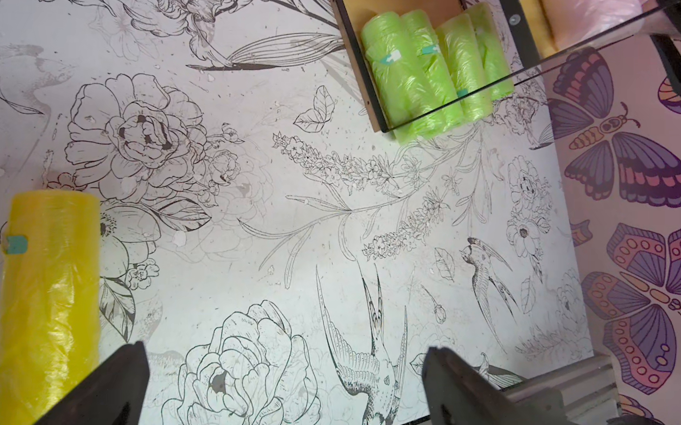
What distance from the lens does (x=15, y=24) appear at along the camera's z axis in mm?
188

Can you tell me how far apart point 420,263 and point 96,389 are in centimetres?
38.6

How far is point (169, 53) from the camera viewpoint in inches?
10.08

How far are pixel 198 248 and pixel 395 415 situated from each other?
26.9 centimetres

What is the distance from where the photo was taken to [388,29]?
0.352 meters

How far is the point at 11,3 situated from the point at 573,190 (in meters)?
0.897

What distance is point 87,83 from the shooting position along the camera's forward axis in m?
0.214

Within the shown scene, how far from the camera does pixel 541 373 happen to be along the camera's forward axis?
552 millimetres

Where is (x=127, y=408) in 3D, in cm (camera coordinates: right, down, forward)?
(-5.7, 4.9, 8.0)

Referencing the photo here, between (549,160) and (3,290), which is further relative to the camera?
(549,160)

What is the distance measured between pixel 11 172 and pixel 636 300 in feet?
2.923

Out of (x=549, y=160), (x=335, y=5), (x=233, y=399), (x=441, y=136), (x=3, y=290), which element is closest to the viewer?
(x=3, y=290)

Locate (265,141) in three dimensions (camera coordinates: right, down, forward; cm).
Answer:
(-7.7, -6.7, 30.6)

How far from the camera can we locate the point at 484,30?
491 millimetres

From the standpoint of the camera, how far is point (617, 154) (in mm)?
677

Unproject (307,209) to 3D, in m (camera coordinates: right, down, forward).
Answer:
(-0.037, -0.004, 0.329)

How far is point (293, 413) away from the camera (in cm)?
29.6

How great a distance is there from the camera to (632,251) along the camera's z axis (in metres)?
0.665

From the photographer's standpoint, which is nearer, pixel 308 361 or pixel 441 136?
pixel 308 361

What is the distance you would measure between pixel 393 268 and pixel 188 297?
233 mm

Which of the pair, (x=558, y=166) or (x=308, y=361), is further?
(x=558, y=166)

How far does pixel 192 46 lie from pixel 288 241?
198 mm

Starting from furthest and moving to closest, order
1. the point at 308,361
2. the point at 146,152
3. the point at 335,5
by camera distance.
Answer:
the point at 335,5
the point at 308,361
the point at 146,152
